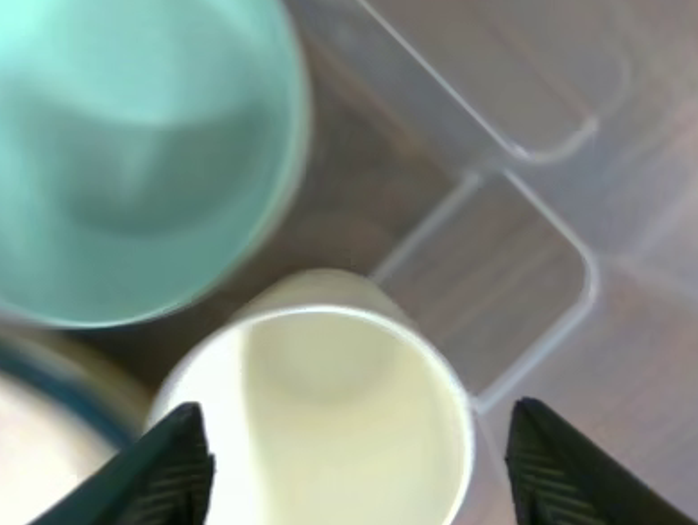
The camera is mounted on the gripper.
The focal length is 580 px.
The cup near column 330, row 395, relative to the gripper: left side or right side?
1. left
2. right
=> 1
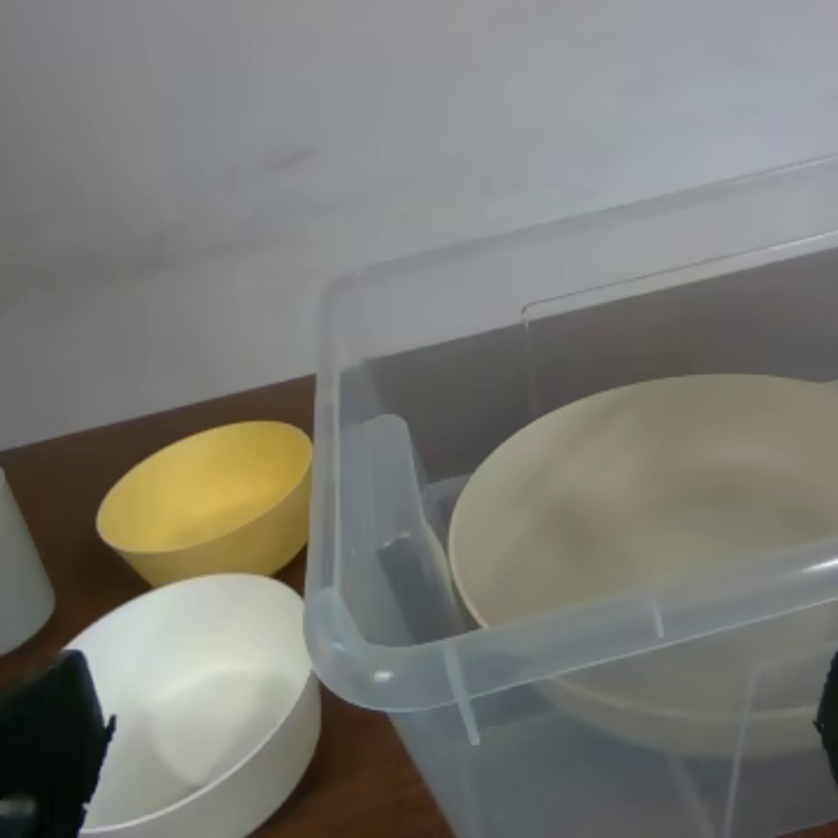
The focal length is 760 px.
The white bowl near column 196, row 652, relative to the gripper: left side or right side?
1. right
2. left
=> 2
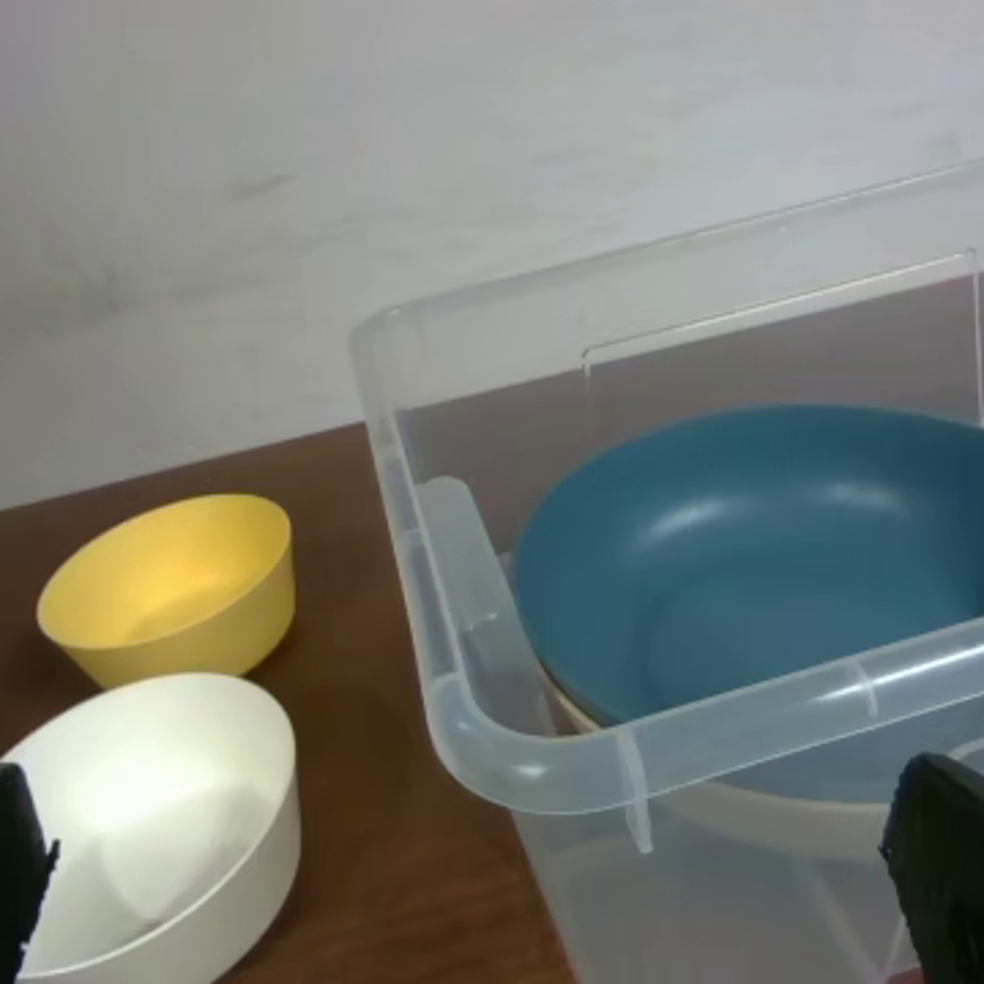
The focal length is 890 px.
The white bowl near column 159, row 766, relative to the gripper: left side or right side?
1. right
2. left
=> 2
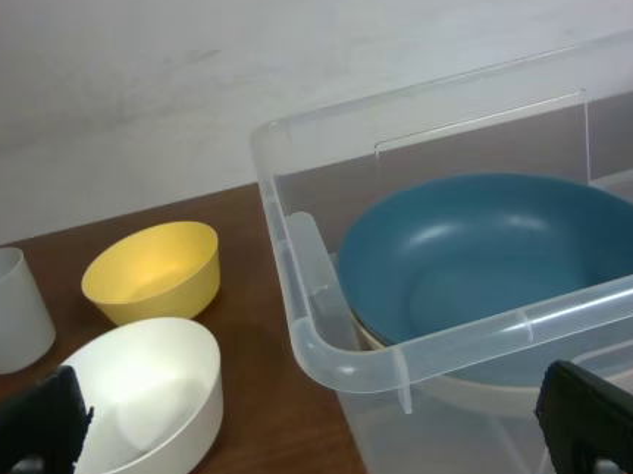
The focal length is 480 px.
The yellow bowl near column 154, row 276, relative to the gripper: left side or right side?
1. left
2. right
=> 1
